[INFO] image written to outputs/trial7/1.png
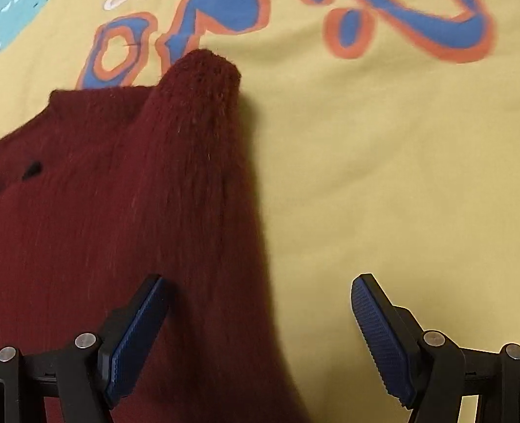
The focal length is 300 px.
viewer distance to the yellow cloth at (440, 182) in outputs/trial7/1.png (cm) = 14.0
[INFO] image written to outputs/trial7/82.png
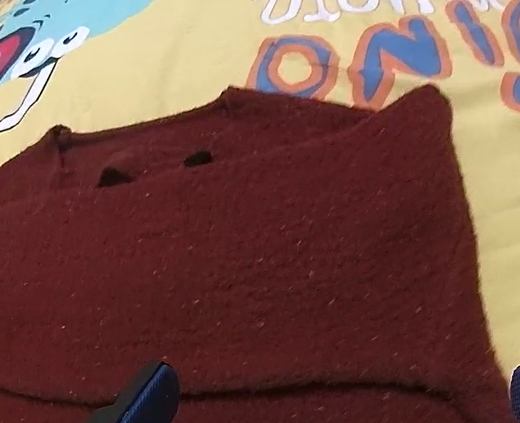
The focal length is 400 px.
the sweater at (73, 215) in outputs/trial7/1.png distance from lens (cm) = 16.0
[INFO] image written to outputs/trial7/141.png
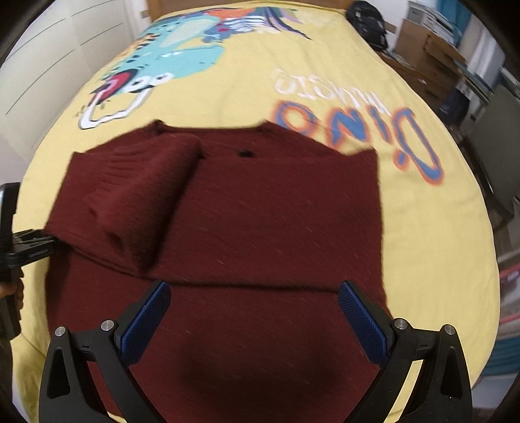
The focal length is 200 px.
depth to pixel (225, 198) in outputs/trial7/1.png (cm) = 13.5
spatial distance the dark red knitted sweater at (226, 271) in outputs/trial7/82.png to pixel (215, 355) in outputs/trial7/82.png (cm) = 4.8
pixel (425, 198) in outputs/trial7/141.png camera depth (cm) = 23.4
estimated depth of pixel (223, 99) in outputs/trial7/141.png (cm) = 31.3
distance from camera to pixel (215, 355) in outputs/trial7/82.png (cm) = 20.5
